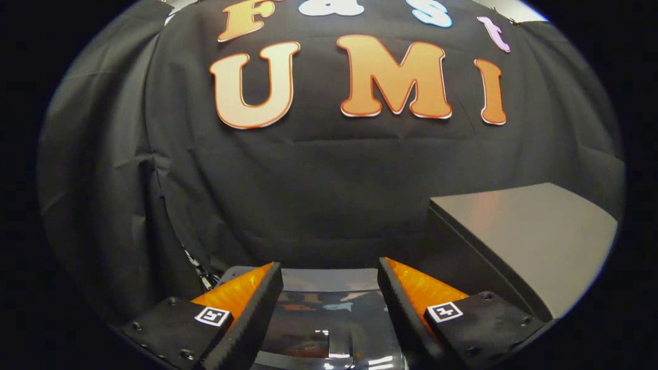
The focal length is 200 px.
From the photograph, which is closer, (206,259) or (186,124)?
(186,124)

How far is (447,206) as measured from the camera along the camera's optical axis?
0.28 meters

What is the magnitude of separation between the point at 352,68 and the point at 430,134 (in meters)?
0.36

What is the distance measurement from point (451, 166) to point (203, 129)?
3.038ft

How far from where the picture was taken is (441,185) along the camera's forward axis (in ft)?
2.17

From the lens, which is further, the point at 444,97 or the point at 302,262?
the point at 302,262

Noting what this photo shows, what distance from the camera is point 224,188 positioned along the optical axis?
70.0cm

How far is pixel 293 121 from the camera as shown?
614mm

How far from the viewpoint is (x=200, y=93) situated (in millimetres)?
589

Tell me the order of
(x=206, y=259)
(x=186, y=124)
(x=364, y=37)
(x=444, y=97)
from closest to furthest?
(x=364, y=37)
(x=444, y=97)
(x=186, y=124)
(x=206, y=259)

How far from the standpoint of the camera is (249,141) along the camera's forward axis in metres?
0.64

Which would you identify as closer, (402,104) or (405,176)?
(402,104)

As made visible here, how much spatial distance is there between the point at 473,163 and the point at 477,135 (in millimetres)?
129

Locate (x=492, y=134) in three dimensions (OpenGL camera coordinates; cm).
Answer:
(66.2, 23.6, -59.9)

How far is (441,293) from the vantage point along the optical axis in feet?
0.28

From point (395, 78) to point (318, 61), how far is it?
256mm

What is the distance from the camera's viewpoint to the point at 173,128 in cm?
59.7

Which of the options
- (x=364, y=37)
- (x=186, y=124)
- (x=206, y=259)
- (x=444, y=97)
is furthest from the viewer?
(x=206, y=259)

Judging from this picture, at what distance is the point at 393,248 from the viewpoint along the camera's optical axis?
74.6 centimetres

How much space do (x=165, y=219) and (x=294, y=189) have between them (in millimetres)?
553

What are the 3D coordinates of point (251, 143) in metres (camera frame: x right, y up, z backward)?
(-0.261, 0.161, -0.640)

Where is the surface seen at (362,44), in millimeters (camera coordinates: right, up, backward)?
(112, 534, -513)

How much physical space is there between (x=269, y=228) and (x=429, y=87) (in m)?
0.82
